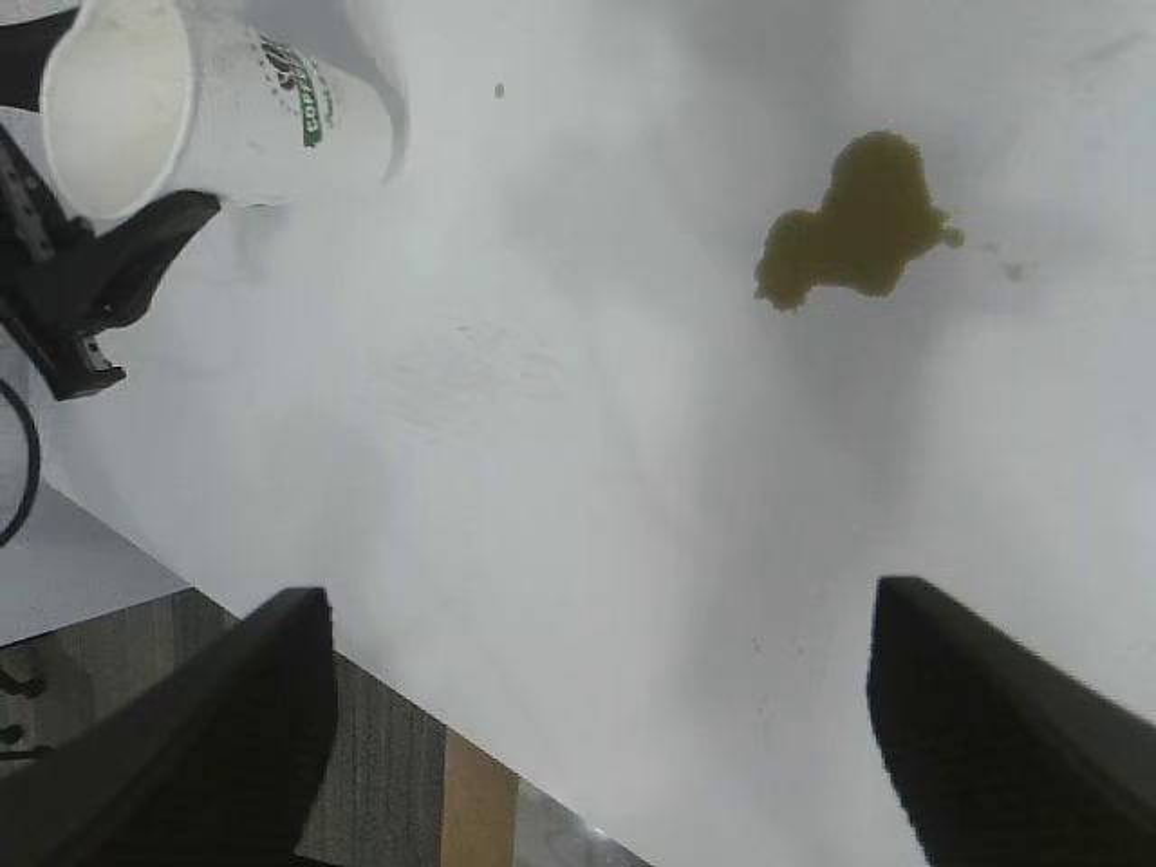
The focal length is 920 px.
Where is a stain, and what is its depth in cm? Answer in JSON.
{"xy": [853, 221], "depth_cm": 30.7}
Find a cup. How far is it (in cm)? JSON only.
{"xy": [201, 118], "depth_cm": 31.4}
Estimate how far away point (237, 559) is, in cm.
57.4
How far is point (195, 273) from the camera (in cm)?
56.2
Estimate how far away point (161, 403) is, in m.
0.607
